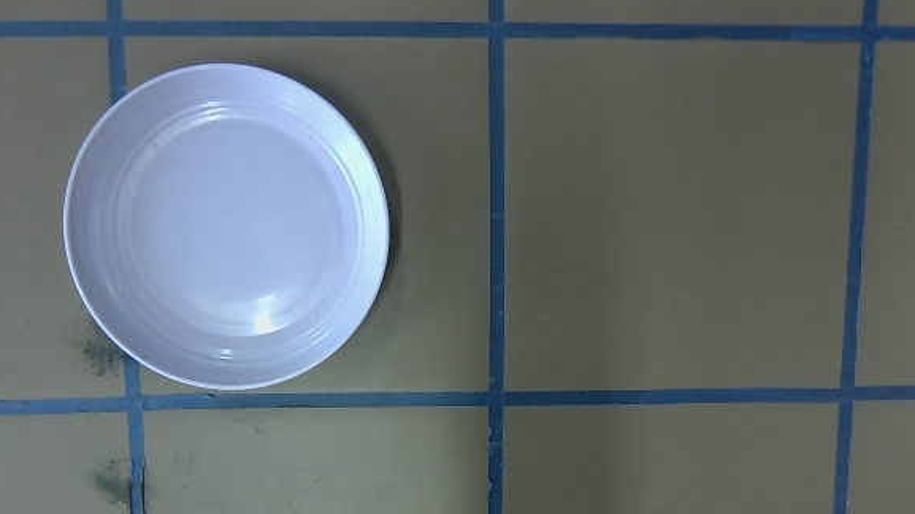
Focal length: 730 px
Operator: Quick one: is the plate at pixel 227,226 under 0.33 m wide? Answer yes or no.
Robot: yes
